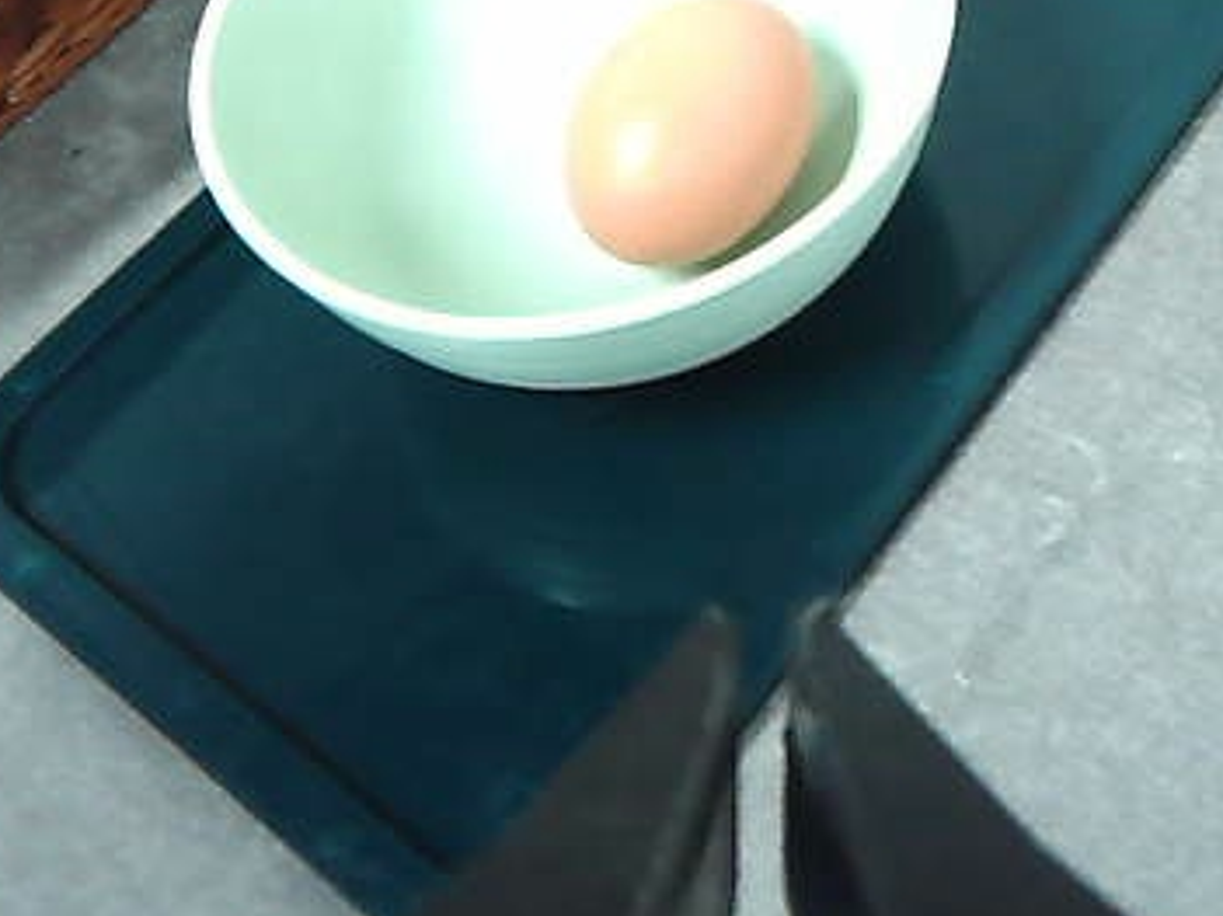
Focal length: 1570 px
From the image, the width of the egg is estimated at 4.2 cm.
The camera is separated from the egg by 27.7 cm.
